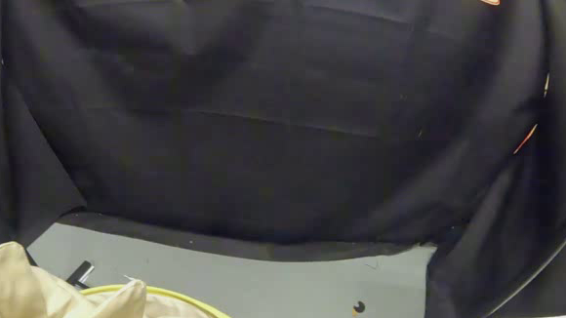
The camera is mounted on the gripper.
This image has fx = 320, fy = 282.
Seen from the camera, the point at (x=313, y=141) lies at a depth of 86 cm.
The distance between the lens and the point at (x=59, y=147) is 80 cm.
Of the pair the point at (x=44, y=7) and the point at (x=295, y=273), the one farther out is the point at (x=295, y=273).
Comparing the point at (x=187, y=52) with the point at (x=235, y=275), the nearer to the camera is the point at (x=187, y=52).
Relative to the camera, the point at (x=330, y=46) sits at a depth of 72 cm.
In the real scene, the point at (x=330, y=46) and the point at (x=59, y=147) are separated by 87 cm, point to point.
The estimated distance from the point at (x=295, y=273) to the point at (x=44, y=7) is 125 cm.
